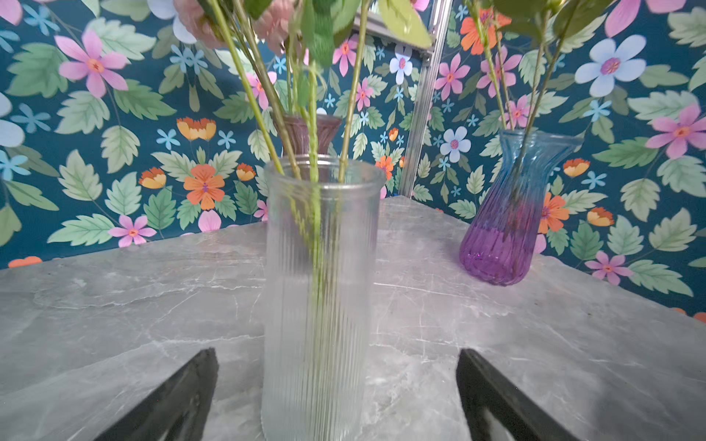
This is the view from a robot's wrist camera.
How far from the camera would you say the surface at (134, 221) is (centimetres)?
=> It's about 43 centimetres away.
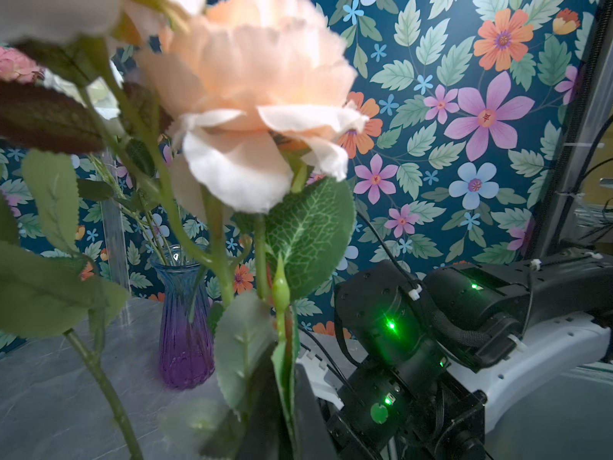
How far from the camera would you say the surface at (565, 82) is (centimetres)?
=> It's about 49 centimetres away.
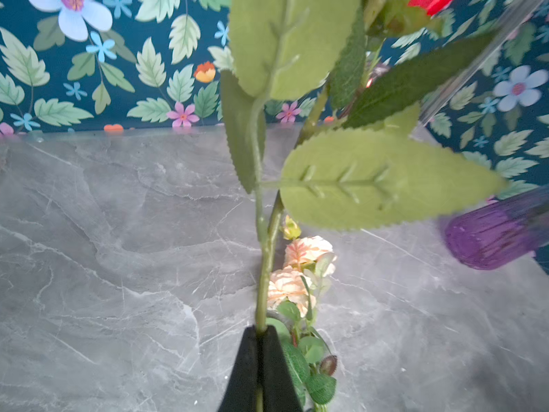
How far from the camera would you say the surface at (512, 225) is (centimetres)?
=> It's about 40 centimetres away.
